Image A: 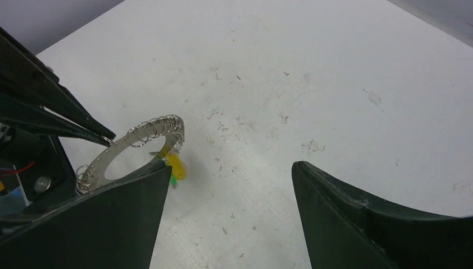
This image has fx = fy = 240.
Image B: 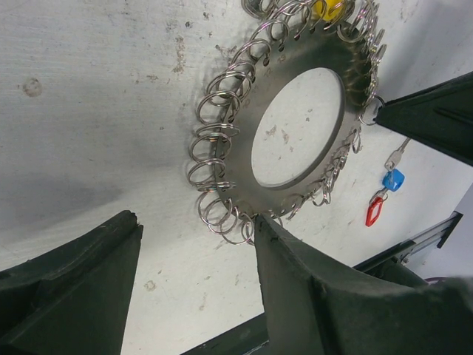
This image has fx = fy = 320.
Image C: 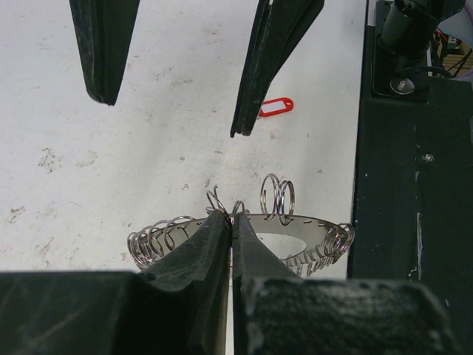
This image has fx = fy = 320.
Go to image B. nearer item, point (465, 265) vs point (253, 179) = point (253, 179)
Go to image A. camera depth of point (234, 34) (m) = 0.522
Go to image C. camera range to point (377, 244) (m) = 0.312
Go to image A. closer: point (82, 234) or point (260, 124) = point (82, 234)
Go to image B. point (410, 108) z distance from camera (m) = 0.236
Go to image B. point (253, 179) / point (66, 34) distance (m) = 0.140
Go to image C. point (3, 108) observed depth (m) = 0.422
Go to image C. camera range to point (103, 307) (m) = 0.031
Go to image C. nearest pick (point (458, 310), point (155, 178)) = point (458, 310)
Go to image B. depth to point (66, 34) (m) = 0.108
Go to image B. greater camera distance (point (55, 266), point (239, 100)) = point (239, 100)
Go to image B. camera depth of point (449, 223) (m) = 0.728
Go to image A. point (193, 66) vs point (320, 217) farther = point (193, 66)
